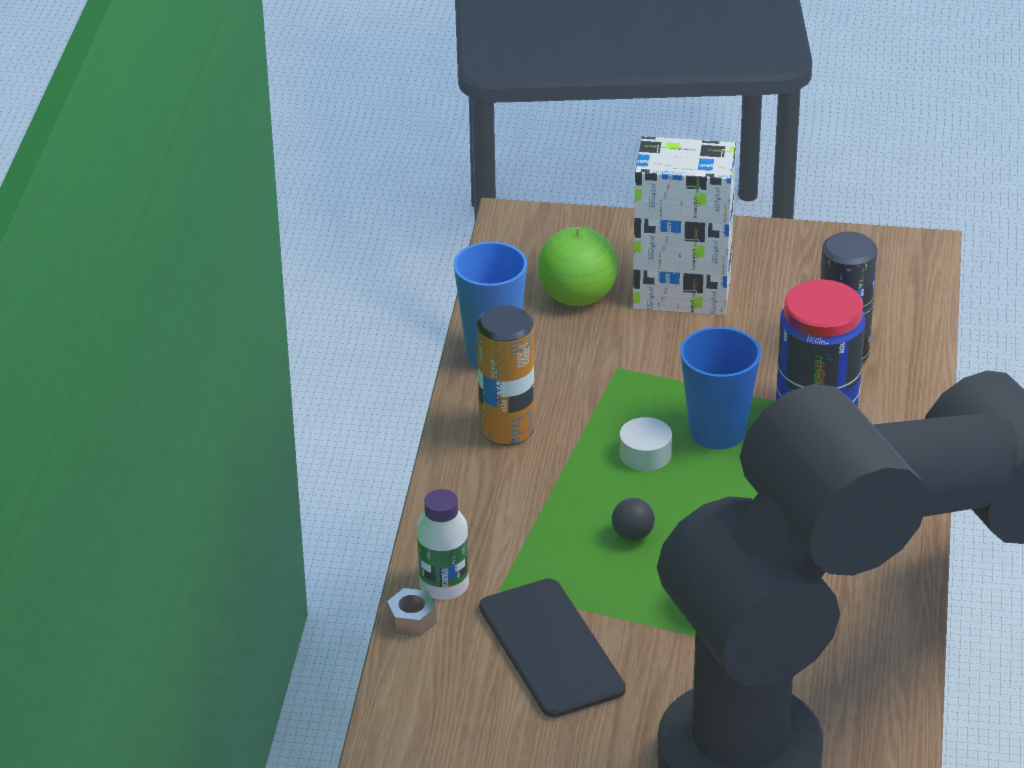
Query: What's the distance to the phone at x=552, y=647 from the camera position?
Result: 2.68 m
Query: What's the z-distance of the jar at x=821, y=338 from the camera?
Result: 2.82 m
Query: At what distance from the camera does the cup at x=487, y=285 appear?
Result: 2.92 m
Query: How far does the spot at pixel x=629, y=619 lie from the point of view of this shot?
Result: 2.71 m
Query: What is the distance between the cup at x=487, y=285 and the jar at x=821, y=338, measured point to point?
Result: 0.33 m
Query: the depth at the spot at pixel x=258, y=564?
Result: 3.33 m
